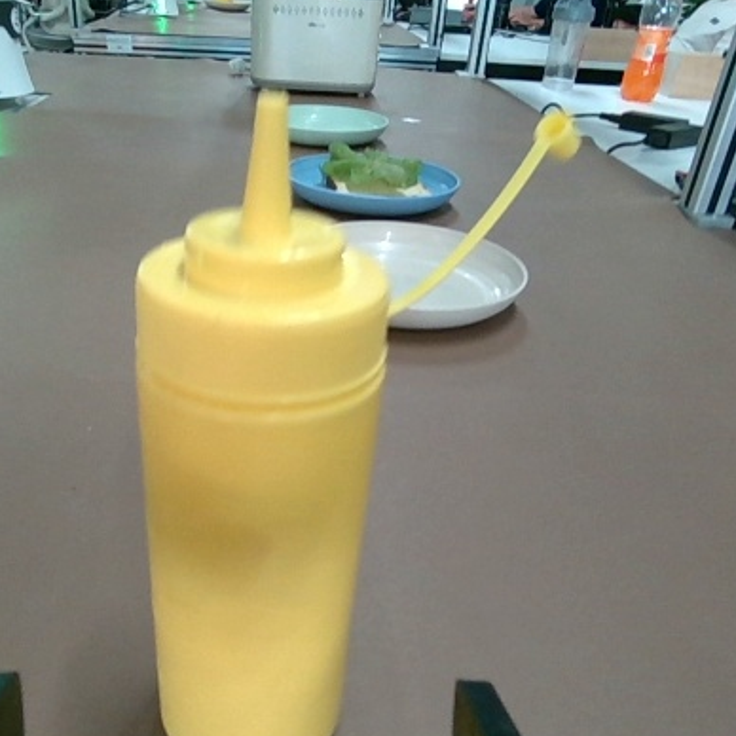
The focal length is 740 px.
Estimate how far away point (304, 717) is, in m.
0.23
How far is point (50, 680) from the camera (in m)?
0.27
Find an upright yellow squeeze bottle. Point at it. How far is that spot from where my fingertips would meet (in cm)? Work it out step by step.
Where the fingertips would meet: pixel (244, 695), depth ≈ 16.4 cm
Upright yellow squeeze bottle: pixel (258, 520), depth ≈ 17.5 cm
Forward = object depth - fingertip depth = 17.5 - 16.4 = 1.1 cm
Right of the fingertips ≈ 0.3 cm
Down from the fingertips ≈ -3.8 cm
Straight-line distance = √(forward² + right² + down²) = √(1.1² + 0.3² + (-3.8)²) = 4.0 cm
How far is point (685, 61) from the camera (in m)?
1.71
